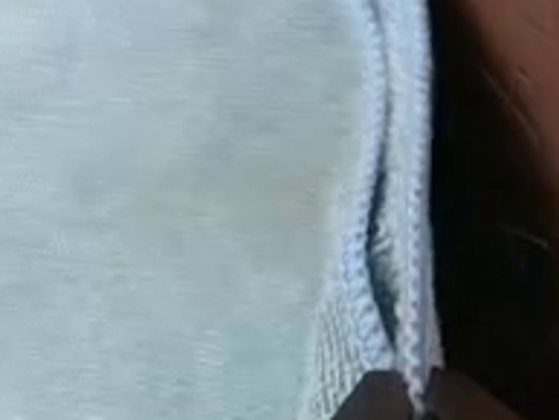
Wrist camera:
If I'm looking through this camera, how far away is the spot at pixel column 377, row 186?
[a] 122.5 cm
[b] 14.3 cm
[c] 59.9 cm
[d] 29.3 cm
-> [b] 14.3 cm
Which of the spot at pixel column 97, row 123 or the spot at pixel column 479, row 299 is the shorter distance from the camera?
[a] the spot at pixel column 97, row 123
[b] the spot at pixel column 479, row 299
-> [b] the spot at pixel column 479, row 299
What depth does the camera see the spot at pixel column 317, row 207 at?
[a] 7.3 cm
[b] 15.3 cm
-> [b] 15.3 cm
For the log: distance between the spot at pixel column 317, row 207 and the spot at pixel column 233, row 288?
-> 2.2 cm.
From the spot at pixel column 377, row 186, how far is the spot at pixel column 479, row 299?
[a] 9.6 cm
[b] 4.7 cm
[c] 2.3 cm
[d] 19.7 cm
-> [c] 2.3 cm
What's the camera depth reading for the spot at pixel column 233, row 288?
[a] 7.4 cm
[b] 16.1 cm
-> [b] 16.1 cm
